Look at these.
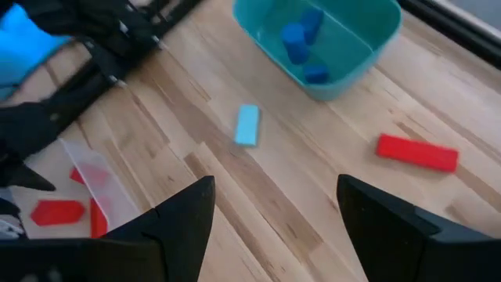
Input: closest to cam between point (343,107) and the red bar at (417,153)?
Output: the red bar at (417,153)
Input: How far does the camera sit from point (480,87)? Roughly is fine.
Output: 33 centimeters
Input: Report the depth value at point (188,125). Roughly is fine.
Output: 43 centimeters
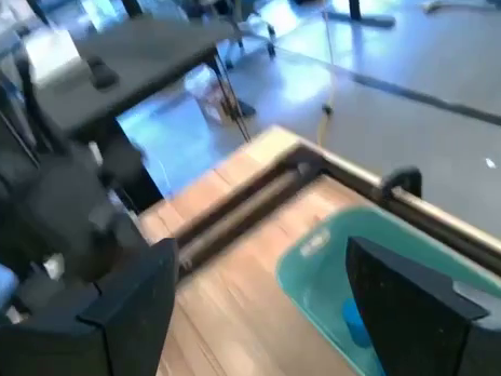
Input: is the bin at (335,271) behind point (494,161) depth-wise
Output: no
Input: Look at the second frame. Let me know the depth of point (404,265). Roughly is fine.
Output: 9 centimeters
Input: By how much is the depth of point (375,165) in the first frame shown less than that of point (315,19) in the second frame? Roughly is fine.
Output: 305 centimeters
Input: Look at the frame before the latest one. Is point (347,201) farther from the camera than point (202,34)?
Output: no
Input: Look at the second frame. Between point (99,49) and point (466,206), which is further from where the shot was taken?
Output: point (466,206)
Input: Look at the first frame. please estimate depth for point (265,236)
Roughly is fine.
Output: 36 centimeters
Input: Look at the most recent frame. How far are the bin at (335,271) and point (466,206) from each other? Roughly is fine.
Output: 130 centimeters
